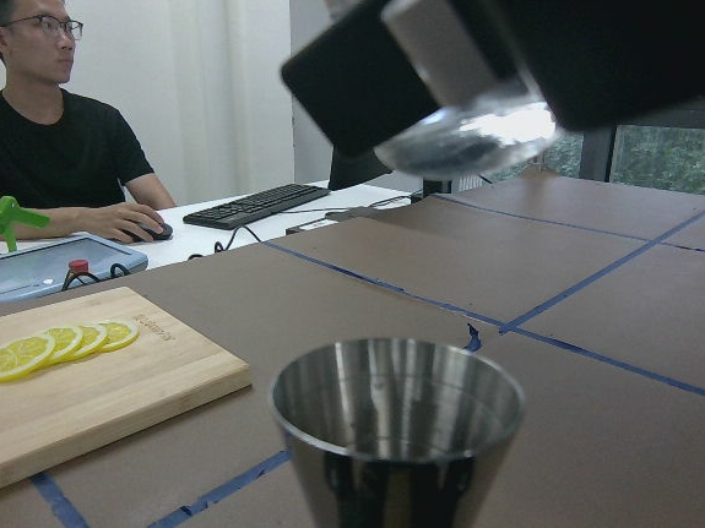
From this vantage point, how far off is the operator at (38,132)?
54.7 inches.
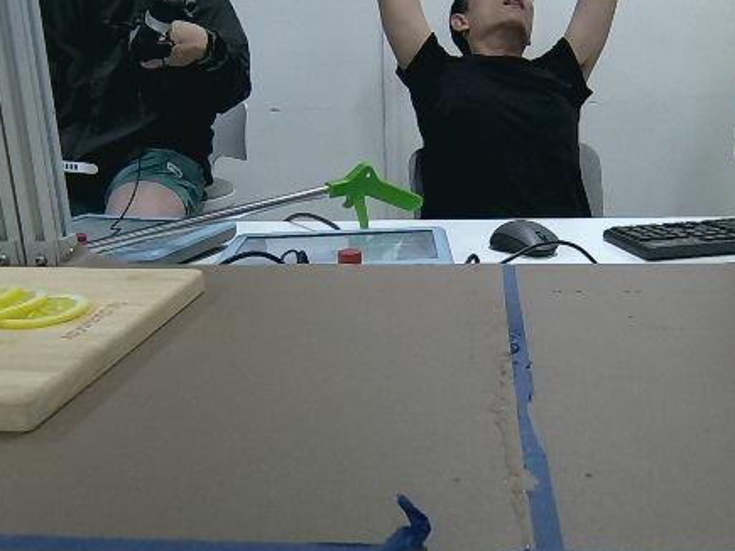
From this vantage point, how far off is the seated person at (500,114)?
58.0 inches.
